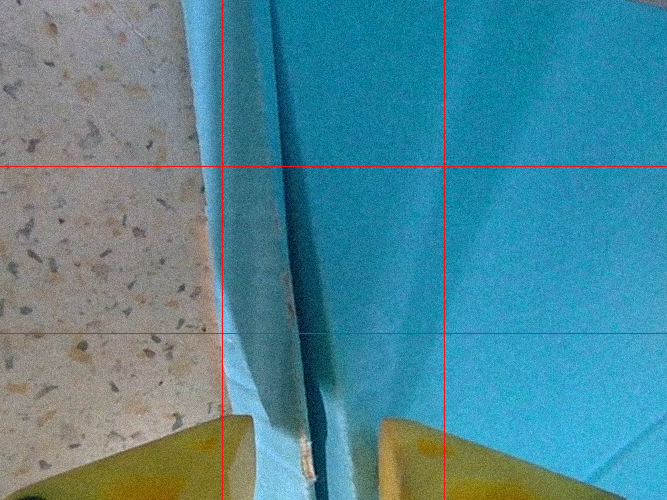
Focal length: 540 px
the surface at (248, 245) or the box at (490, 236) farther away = The box at (490, 236)
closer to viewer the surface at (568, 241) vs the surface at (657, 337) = The surface at (568, 241)
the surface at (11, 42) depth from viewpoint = 9 cm
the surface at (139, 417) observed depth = 10 cm
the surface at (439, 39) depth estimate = 11 cm
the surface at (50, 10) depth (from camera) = 9 cm
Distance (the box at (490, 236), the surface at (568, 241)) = 3 cm
